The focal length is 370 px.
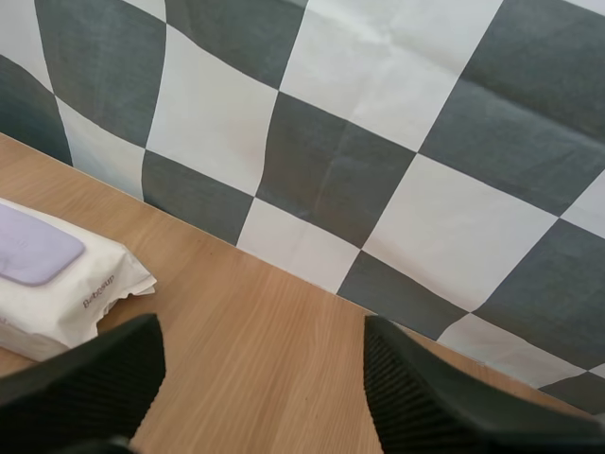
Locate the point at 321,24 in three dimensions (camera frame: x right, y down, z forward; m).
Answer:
(0.016, -0.193, 0.340)

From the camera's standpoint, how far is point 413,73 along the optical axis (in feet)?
1.114

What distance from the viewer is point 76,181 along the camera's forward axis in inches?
19.96

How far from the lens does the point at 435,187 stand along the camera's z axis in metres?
0.386

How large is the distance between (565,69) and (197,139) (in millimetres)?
386

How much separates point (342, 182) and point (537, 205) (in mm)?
200

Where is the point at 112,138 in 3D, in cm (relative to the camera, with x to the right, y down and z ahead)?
(-25.8, -12.4, 49.0)

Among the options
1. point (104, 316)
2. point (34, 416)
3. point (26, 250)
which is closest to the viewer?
point (34, 416)

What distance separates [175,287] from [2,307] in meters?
0.170

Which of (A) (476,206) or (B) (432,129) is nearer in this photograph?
(B) (432,129)

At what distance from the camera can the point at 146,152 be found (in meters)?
0.486

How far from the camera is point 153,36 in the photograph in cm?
40.7

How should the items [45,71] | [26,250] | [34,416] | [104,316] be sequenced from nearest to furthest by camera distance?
[34,416], [26,250], [104,316], [45,71]

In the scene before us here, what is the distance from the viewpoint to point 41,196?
1.533 ft

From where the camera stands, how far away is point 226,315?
433 millimetres

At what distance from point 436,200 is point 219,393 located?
301 millimetres

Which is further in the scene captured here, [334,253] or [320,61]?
[334,253]

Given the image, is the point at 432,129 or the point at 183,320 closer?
the point at 432,129

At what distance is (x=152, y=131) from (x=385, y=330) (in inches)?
17.95

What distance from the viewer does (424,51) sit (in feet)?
1.077

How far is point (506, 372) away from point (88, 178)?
2.136ft

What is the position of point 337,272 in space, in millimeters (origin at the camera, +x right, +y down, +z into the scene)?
(45, 58, 502)

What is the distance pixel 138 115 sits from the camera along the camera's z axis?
46.4cm
